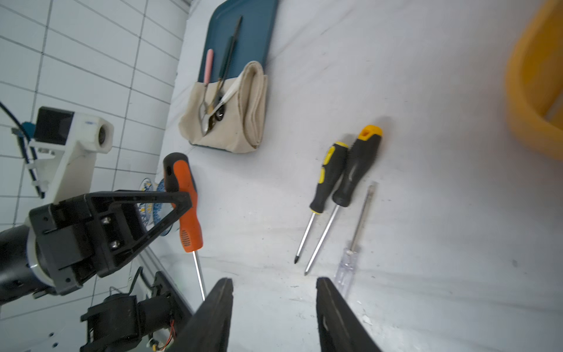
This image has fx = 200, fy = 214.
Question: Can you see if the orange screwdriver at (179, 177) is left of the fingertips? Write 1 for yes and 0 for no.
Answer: 1

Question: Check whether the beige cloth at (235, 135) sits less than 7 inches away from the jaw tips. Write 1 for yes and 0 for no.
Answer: 0

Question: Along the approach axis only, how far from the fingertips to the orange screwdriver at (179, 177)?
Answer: 10.1 centimeters

